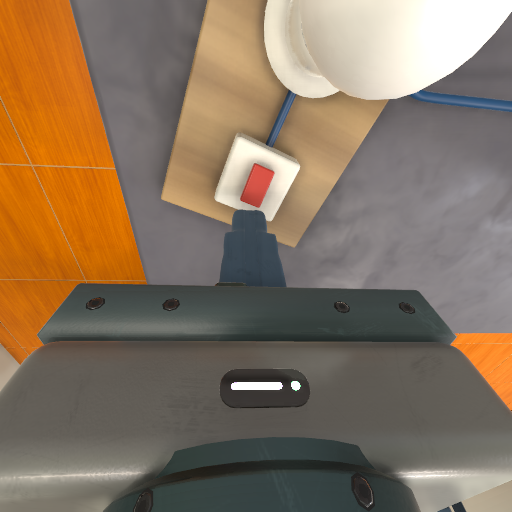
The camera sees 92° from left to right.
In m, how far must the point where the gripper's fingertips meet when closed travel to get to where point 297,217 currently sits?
0.073

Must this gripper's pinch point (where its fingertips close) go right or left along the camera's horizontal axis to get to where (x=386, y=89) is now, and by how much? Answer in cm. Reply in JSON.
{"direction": "right", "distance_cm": 4.5}

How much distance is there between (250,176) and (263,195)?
0.053 feet

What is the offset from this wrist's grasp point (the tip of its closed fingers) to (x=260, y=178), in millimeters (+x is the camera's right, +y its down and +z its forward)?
(8, -33, 9)

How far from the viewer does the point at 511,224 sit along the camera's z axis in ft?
0.845

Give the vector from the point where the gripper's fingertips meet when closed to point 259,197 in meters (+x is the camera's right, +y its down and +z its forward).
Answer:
(0.008, -0.021, 0.015)

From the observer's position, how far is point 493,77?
0.181 metres

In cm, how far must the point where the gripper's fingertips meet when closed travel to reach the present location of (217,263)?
11.7

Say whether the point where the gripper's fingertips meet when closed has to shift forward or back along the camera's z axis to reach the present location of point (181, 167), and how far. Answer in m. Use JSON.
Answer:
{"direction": "forward", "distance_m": 0.028}

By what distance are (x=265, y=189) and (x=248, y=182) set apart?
0.043 feet

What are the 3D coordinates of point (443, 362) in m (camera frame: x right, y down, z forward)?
(0.046, 0.026, 0.060)

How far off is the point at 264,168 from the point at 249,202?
0.026 metres

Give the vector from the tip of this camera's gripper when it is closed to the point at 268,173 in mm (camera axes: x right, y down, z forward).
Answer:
(14, -36, 8)

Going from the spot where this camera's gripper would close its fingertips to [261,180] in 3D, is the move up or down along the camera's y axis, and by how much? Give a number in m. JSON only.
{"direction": "up", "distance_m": 0.032}

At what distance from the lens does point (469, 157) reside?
21.4 centimetres

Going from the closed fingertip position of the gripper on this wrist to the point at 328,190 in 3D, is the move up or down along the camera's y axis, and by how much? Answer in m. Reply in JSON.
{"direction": "up", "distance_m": 0.034}

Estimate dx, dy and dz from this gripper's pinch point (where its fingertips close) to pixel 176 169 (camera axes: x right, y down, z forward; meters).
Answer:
(-0.057, -0.046, 0.029)

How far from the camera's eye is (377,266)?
0.283m

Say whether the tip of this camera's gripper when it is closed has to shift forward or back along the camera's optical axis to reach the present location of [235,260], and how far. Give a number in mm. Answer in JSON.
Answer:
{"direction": "back", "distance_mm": 52}

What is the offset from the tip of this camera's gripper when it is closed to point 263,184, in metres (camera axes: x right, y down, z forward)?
(0.010, -0.029, 0.011)
